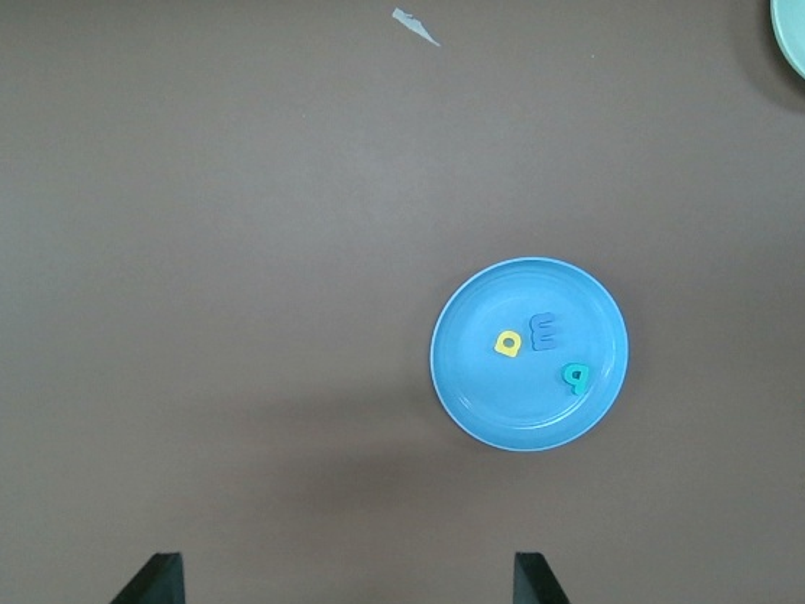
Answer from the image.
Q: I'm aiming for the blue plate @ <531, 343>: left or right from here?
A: Right.
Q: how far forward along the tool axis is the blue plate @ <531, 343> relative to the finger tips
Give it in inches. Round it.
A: 16 inches.
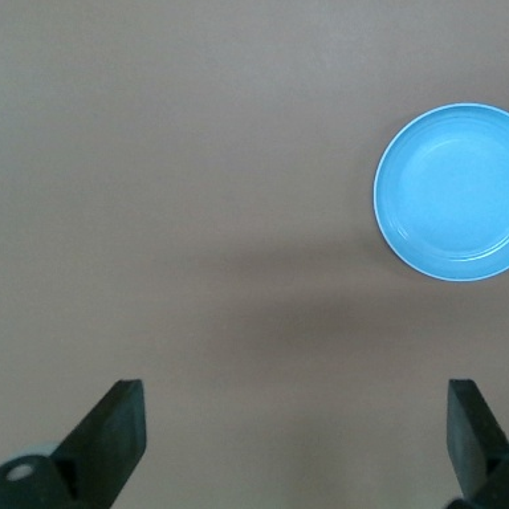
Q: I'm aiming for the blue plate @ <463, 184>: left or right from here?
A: Right.
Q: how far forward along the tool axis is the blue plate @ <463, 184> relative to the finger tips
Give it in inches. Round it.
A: 16 inches.
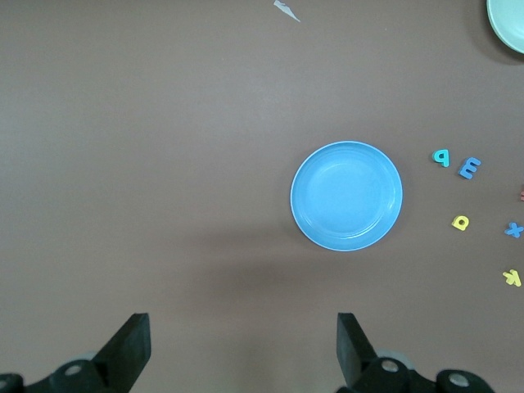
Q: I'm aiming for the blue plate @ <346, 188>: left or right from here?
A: Right.
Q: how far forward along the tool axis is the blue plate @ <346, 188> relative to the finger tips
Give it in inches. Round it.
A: 16 inches.
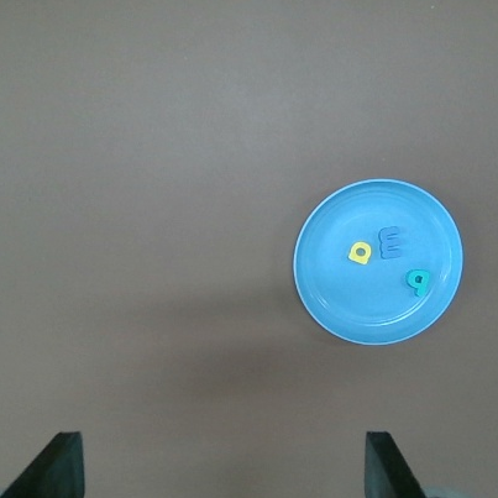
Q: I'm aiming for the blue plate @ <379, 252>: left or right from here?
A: Right.
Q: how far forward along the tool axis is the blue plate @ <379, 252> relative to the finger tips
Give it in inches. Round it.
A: 16 inches.
